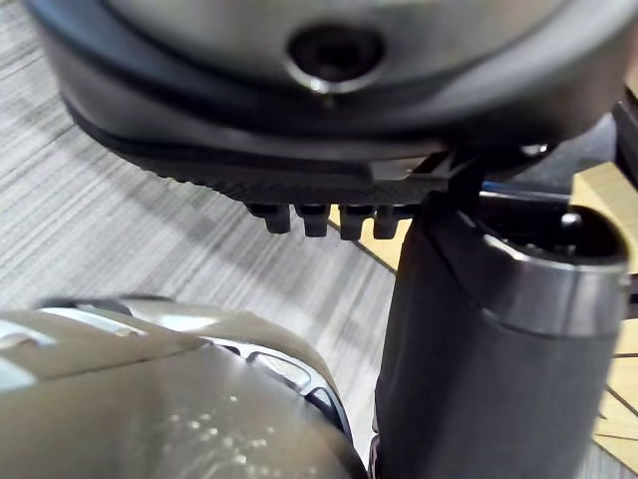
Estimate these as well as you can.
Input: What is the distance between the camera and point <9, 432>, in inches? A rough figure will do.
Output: Approximately 3 in.
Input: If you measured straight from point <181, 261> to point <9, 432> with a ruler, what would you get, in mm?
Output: Approximately 542 mm.
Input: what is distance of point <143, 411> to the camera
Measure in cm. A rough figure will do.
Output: Approximately 9 cm.
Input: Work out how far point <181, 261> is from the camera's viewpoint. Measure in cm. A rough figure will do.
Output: Approximately 58 cm.
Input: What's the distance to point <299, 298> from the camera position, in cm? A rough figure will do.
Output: Approximately 68 cm.
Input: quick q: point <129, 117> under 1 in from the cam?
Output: No.
